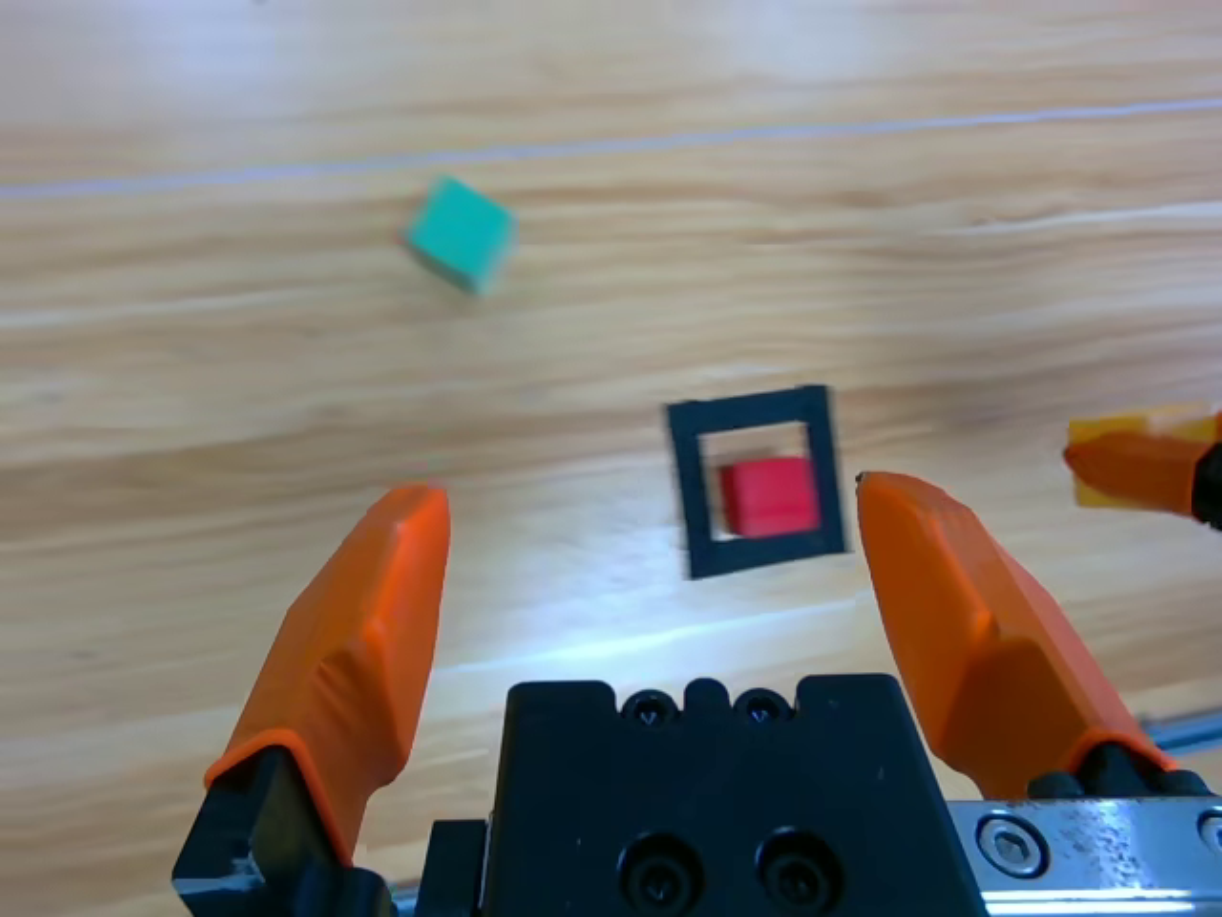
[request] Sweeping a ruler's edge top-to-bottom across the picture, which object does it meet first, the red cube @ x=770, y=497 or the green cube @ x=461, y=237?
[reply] the green cube
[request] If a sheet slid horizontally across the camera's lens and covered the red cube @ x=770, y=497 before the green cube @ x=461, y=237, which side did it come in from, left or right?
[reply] right
